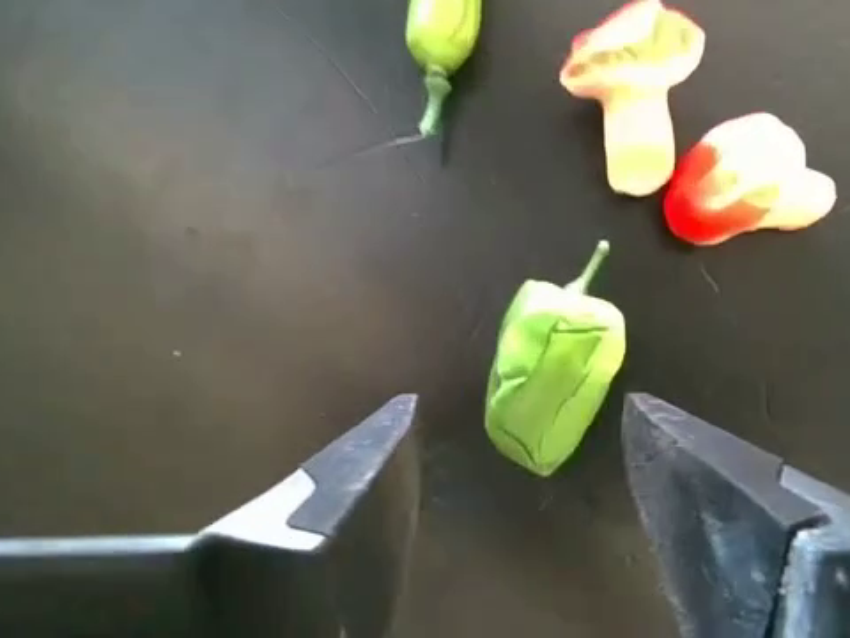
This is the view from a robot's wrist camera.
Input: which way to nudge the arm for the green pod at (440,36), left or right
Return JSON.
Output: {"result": "left"}
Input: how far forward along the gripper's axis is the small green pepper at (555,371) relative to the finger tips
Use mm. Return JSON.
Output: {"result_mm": 8}
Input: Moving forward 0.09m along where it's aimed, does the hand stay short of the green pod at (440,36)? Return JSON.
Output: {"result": false}
